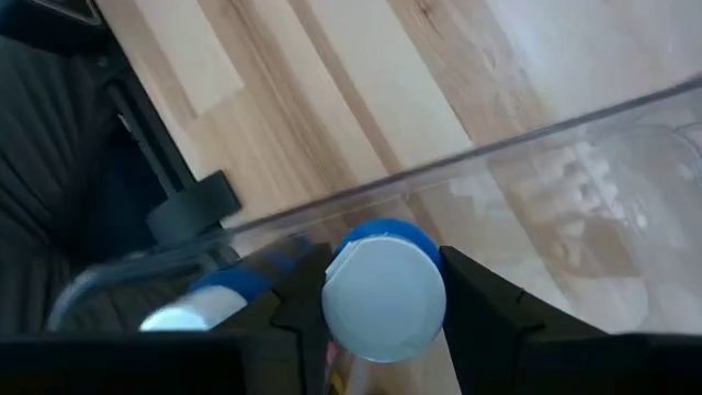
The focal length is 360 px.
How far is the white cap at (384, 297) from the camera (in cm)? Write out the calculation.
Physical size ≈ 2.6 cm
Edges: (384, 236), (384, 361)
Apparent size = 361 - 236 = 125 px
Distance from the camera = focal length * physical size / apparent size = 360 * 2.6 / 125 = 7.5 cm
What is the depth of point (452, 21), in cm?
17.5
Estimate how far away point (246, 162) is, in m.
0.199
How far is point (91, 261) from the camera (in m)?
0.561
